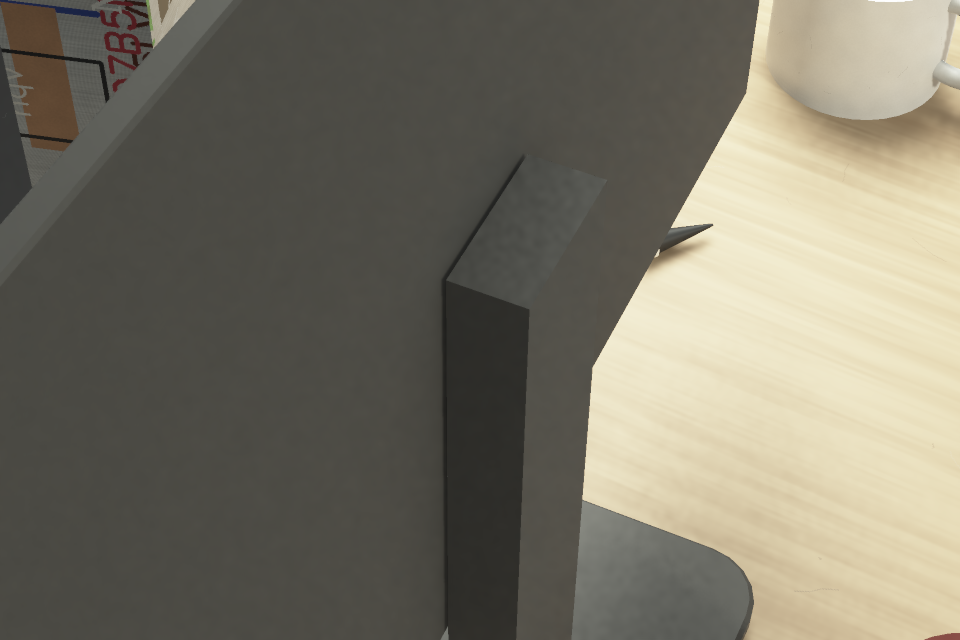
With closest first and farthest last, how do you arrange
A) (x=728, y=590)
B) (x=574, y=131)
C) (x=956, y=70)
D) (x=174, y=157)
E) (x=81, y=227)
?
(x=81, y=227)
(x=174, y=157)
(x=574, y=131)
(x=728, y=590)
(x=956, y=70)

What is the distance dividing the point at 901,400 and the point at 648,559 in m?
0.15

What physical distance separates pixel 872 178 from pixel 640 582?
0.27 meters

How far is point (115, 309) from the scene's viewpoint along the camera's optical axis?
371 millimetres

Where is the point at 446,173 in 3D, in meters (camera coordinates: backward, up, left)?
(-0.523, 0.038, 0.009)

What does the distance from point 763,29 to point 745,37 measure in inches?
9.10

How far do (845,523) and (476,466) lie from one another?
0.931ft

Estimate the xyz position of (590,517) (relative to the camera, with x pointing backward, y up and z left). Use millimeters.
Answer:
(-827, -82, -46)

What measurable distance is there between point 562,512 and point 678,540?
16.5 centimetres

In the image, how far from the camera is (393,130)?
0.48 meters

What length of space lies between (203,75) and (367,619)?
0.26m

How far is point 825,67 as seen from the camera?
985 millimetres

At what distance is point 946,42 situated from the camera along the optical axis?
991 millimetres

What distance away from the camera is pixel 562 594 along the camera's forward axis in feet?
2.34

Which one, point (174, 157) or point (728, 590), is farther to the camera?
point (728, 590)

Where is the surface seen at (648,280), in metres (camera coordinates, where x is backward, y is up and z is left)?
(-0.929, 0.018, -0.078)

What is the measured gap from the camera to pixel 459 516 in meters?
0.63

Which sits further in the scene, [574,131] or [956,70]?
[956,70]

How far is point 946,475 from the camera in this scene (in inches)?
33.70

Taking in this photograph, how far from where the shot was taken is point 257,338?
0.44 m

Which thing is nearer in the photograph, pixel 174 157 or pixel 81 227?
pixel 81 227

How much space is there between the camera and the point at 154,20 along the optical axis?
65.5cm

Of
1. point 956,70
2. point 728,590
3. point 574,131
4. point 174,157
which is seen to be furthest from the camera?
point 956,70
